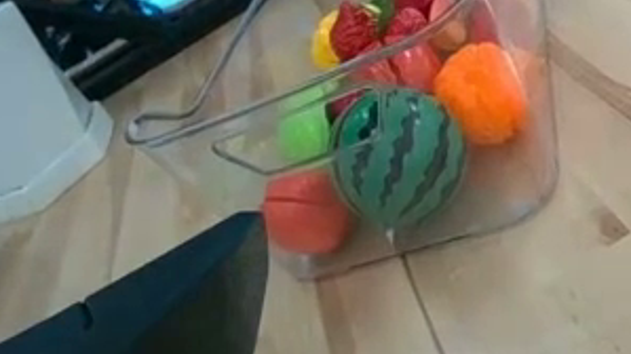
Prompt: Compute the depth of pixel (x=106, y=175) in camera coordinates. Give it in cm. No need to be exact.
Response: 59 cm

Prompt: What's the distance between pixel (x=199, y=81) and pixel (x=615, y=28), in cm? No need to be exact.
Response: 39 cm

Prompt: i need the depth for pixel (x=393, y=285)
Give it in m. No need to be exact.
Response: 0.31 m

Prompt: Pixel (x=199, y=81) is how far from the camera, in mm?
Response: 641 mm

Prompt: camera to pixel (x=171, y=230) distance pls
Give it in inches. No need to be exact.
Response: 18 in

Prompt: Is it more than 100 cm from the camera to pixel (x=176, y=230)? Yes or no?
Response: no

